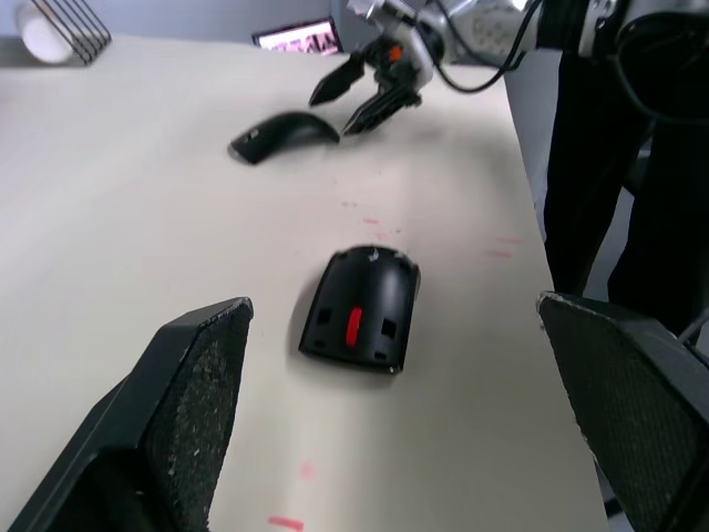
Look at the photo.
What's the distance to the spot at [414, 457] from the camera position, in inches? 7.9 in
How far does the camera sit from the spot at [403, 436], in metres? 0.210 m
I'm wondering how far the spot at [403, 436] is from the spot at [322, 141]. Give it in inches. 13.0 in
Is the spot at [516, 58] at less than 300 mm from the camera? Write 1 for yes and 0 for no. 0
